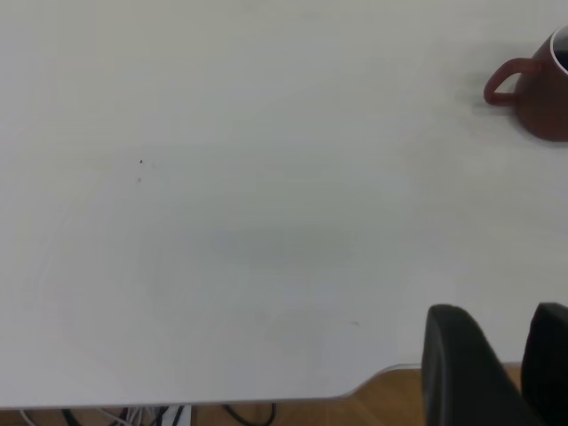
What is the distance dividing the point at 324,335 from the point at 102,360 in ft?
0.609

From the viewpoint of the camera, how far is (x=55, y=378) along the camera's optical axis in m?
0.448

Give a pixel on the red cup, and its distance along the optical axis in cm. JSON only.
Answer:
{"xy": [537, 89], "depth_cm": 51.4}

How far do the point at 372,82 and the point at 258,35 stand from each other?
5.42 inches

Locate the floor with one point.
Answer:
[382, 400]

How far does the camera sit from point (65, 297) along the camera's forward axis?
477mm

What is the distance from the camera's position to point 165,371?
45.1 centimetres

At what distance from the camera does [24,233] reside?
50.3 cm

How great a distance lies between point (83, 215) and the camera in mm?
511

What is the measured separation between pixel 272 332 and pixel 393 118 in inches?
9.92

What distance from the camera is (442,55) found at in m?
0.593

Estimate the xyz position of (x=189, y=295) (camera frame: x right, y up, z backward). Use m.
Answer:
(-0.088, -0.067, -0.478)

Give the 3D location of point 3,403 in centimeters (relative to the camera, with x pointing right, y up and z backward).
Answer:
(-22.9, -14.8, -44.0)

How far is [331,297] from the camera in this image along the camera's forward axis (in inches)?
18.79

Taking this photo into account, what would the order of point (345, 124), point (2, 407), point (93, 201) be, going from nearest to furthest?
point (2, 407) → point (93, 201) → point (345, 124)

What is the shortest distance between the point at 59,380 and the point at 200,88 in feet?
1.024

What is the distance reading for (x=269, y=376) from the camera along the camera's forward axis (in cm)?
44.9

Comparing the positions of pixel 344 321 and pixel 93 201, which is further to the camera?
pixel 93 201

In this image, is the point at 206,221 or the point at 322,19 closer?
the point at 206,221
